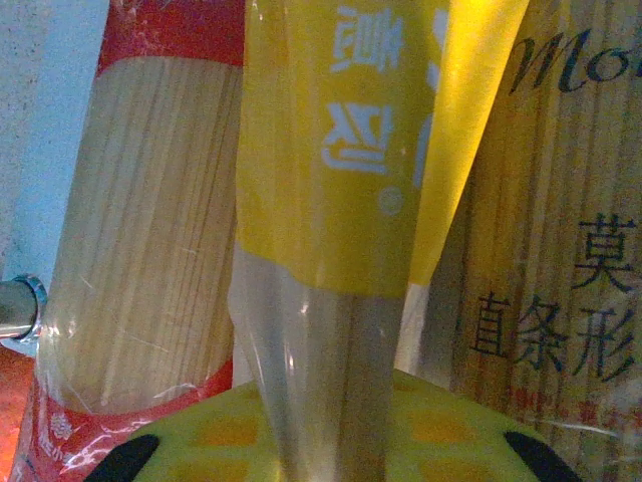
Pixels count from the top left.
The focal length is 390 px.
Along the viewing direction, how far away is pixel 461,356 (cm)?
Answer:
Looks like 8.8 cm.
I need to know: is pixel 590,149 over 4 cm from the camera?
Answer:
Yes
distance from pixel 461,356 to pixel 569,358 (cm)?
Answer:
About 2.1 cm apart.
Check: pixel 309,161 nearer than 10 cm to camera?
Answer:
Yes
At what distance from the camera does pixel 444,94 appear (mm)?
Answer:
80 mm, roughly.
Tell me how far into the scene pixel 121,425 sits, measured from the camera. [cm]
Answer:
Its depth is about 11.5 cm.
